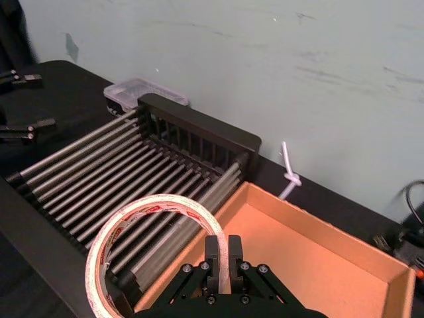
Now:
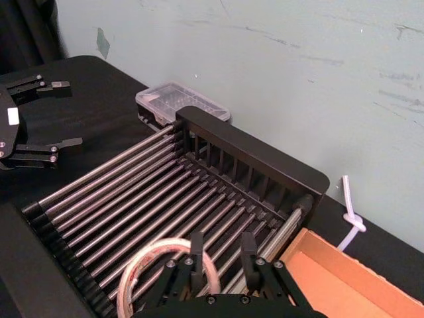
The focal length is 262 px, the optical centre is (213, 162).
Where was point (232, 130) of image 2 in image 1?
[185, 109]
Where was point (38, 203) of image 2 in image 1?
[20, 174]
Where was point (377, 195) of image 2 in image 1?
[309, 155]
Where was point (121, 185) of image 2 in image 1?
[93, 163]
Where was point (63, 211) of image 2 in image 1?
[42, 183]
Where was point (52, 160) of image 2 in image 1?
[30, 137]
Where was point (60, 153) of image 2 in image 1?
[36, 132]
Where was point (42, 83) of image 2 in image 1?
[16, 77]
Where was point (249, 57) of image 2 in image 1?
[197, 48]
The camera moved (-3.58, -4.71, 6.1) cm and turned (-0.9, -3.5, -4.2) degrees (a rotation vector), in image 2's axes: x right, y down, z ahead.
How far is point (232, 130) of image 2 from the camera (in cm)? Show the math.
In image 1: (185, 109)
Lens distortion: small
With the camera's turn undone = (185, 109) rotated by (0.9, 3.5, 4.2) degrees = (205, 104)
Disparity in x = 205 - 232 = -27 px
Pixels from centre = 205 - 213 = -8 px
Depth = (focal length × move right - pixels from centre × move ahead) / disparity = (262 × (-3.58) - (-8) × 6.1) / (-27) = (-937.96 - (-48.8)) / (-27) = -889.16 / (-27) = 32.9 cm
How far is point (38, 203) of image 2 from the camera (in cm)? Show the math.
In image 1: (20, 174)
Lens distortion: small
With the camera's turn undone = (20, 174) rotated by (0.9, 3.5, 4.2) degrees = (43, 156)
Disparity in y = 156 - 203 = -47 px
Pixels from centre = 156 - 162 = -6 px
Depth = (focal length × move down - pixels from centre × move ahead) / disparity = (262 × (-4.71) - (-6) × 6.1) / (-47) = (-1234.02 - (-36.6)) / (-47) = -1197.42 / (-47) = 25.5 cm
